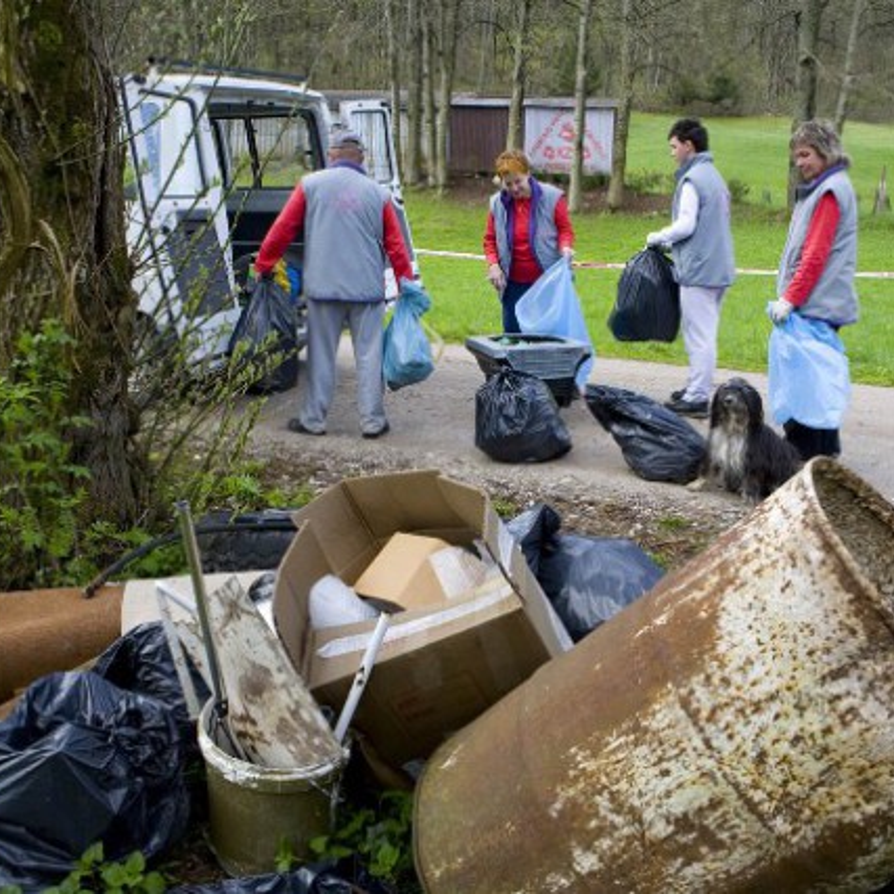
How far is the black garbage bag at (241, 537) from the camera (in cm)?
385.0
